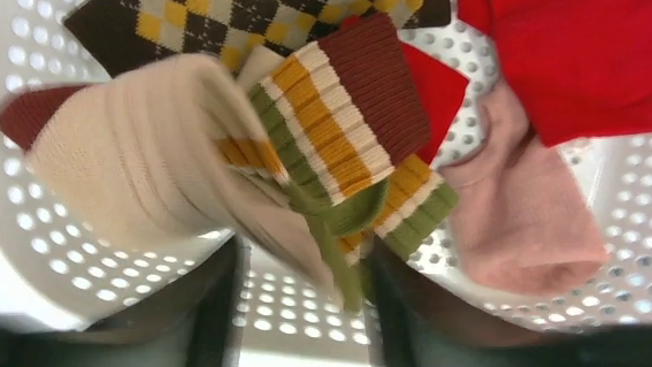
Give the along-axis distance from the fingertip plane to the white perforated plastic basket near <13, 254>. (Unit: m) 0.009 m
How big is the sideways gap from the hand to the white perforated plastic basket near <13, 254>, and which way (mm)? left by 114 mm
